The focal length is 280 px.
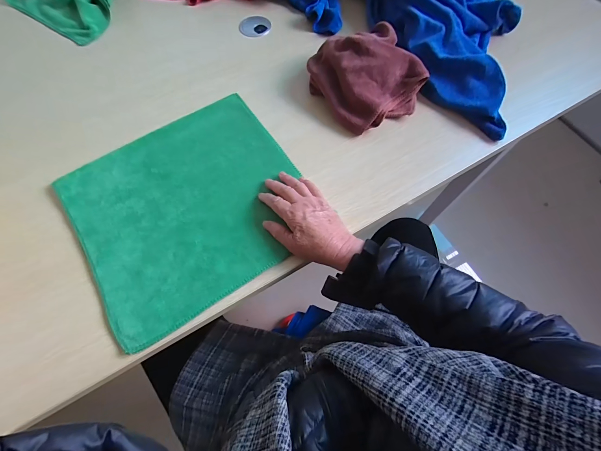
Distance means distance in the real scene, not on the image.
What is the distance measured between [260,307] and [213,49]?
0.901 metres

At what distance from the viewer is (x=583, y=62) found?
506 mm

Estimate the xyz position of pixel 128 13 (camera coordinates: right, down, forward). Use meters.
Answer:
(-0.401, -0.491, 0.658)

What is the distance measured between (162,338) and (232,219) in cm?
18.0

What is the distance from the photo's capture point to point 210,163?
1.512 ft

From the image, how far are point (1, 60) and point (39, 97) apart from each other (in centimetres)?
14.7

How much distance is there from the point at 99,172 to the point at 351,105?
43.3cm

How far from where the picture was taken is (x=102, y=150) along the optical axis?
0.508 meters

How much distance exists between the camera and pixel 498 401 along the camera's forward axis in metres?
0.158

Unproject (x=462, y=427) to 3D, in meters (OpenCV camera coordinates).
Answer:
(0.087, 0.109, 0.152)

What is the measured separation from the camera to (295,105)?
1.743 ft

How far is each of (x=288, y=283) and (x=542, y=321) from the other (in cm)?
94.0

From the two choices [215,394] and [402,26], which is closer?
[215,394]

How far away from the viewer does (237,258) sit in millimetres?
397

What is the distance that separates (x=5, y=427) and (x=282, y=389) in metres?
0.354

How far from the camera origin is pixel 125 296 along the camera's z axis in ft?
1.238

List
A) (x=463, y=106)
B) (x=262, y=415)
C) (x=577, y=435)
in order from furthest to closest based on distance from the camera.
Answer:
(x=463, y=106) > (x=262, y=415) > (x=577, y=435)

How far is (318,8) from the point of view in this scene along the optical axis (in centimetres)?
60.5

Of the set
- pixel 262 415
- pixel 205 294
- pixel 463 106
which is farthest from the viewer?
pixel 463 106

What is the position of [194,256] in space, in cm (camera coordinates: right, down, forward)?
(-15.0, 4.3, 40.0)

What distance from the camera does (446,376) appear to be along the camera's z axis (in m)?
0.180

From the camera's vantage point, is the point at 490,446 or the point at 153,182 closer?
the point at 490,446

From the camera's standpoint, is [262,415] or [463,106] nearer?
[262,415]
